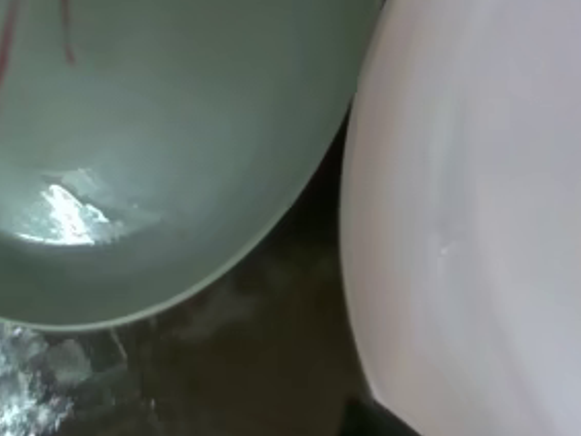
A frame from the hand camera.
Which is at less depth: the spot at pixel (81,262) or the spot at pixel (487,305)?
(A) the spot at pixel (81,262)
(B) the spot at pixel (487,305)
B
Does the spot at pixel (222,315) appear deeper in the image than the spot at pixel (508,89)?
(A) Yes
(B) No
A
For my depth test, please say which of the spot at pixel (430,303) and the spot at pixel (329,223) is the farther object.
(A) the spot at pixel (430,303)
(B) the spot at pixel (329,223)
B
